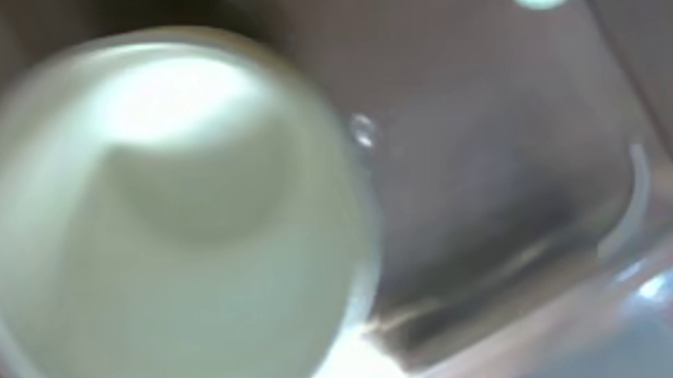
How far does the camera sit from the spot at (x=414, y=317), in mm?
270 mm

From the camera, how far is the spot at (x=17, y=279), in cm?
13.8 cm

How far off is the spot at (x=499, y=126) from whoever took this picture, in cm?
25.9 cm

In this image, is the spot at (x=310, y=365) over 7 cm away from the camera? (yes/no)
yes

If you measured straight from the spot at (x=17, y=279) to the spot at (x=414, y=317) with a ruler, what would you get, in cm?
16.0 cm

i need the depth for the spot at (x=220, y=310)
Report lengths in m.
0.151 m

